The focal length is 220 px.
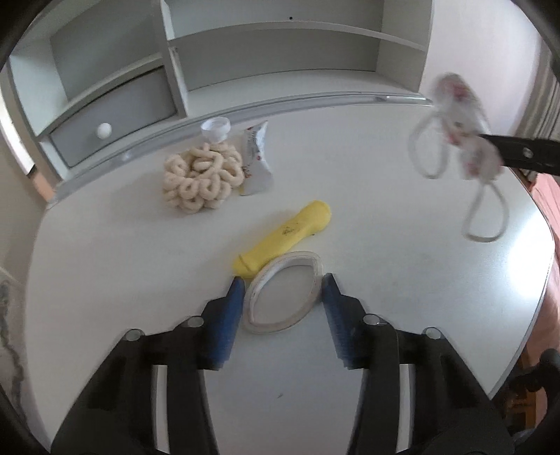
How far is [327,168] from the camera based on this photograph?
19.5 centimetres

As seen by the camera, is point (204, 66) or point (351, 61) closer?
point (204, 66)

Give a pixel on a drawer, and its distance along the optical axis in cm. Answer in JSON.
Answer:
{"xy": [112, 112], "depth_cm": 21.2}

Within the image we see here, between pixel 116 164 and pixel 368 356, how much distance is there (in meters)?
0.326

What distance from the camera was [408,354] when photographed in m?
0.062

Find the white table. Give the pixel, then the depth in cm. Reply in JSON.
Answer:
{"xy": [385, 280], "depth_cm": 13.5}

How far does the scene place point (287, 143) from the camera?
0.218 metres

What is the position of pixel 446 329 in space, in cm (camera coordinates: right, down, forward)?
(12.2, 7.4, 11.0)

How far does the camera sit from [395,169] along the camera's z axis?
197 mm

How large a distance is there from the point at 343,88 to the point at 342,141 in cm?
20.1

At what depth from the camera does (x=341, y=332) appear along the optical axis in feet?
0.257

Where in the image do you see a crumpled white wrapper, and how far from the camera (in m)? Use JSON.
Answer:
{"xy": [257, 161], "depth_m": 0.198}

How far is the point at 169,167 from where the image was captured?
0.523 feet

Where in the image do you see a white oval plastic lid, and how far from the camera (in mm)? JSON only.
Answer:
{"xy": [283, 292], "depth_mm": 131}

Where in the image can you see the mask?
[459, 139]

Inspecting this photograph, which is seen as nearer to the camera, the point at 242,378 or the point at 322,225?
the point at 242,378

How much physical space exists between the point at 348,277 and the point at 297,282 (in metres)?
0.035

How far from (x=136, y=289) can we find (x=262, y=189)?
132 millimetres

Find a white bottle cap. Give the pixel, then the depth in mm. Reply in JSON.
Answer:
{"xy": [216, 127], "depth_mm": 208}

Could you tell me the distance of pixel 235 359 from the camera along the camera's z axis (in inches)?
4.29

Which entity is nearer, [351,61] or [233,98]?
[233,98]

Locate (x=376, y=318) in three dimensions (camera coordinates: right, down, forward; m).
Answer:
(0.041, 0.038, 0.079)

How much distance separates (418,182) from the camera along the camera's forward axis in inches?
7.41
